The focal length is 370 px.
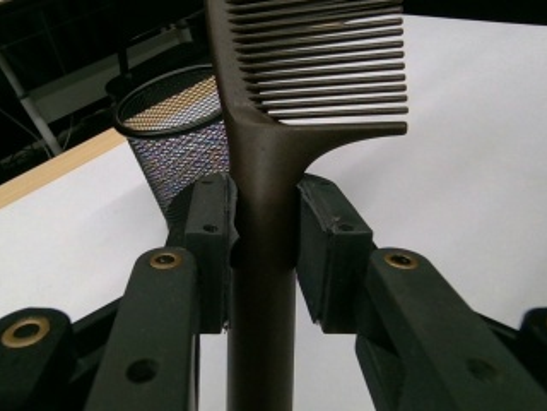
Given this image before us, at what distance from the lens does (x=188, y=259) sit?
2.82 inches

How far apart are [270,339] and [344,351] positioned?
115mm

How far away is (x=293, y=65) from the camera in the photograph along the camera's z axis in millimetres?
95

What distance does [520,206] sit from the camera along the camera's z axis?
0.249 meters

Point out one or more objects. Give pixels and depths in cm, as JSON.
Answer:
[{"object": "dark brown comb", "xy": [322, 77], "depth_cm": 9.7}]

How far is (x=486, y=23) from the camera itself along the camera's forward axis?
46.8 cm

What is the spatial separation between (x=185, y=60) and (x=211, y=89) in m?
0.992

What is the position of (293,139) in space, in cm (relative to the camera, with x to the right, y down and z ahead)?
(0.5, -1.6, 9.2)

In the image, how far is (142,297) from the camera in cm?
6.1

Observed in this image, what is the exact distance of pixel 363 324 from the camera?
0.077 m

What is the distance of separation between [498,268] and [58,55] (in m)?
1.726

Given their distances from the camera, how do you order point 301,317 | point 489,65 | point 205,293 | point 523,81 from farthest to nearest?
1. point 489,65
2. point 523,81
3. point 301,317
4. point 205,293

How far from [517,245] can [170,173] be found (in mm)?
207

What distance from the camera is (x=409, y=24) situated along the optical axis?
1.665ft

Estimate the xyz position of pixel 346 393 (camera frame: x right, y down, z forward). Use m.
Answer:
(0.034, 0.089, 0.179)

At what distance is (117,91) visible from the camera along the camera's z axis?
3.716 feet

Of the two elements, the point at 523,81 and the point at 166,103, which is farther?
the point at 523,81

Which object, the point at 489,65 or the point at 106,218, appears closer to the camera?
the point at 106,218
